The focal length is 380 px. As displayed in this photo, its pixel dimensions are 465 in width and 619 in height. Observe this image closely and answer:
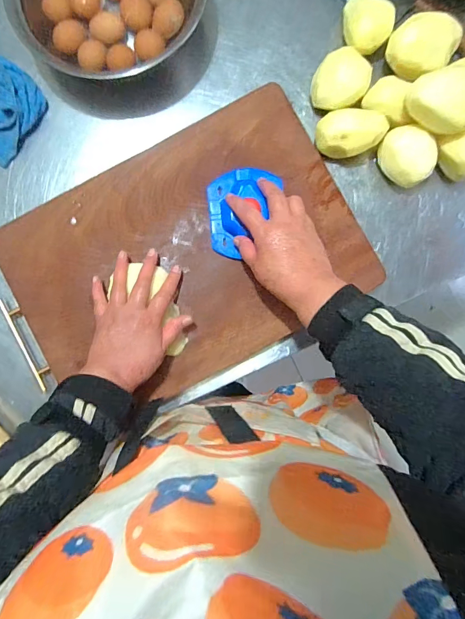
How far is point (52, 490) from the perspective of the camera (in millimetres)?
338

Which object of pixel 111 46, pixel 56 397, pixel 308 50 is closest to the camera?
pixel 56 397

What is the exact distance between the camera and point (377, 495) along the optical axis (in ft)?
0.805

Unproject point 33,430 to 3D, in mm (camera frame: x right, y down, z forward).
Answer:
(-194, 115, 360)

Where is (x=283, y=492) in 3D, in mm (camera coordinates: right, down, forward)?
(30, 110, 243)

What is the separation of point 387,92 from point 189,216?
0.317 m

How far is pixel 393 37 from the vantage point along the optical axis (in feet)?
1.726

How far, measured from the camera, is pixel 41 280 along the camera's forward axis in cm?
52.2

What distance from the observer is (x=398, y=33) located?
0.525m

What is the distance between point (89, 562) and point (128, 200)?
43.4 cm

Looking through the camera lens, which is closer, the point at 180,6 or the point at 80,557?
the point at 80,557

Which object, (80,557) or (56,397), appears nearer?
(80,557)

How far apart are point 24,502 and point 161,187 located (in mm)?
403

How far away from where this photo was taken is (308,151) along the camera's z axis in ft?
1.753

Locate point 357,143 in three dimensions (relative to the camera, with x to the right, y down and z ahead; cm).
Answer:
(16.8, -23.0, 52.2)

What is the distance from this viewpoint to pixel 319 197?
0.541m

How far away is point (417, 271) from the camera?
0.585 meters

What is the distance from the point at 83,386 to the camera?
410 mm

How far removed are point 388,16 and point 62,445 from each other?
0.673m

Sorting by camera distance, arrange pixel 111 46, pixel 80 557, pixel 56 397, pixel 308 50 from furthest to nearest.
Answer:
pixel 308 50
pixel 111 46
pixel 56 397
pixel 80 557

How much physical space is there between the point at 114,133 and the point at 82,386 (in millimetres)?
391
